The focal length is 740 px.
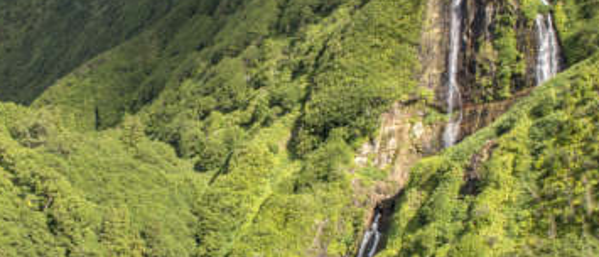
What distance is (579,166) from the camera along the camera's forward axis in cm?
8143

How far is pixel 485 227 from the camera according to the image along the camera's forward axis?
80893 mm

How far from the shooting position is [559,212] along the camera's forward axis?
78.7 m

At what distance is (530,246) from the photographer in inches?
3036

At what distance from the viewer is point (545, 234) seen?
7782 cm

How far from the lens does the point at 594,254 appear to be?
71.4 meters

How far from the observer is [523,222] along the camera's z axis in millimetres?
80494

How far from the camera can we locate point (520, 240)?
78759 millimetres

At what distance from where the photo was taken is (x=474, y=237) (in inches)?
3146
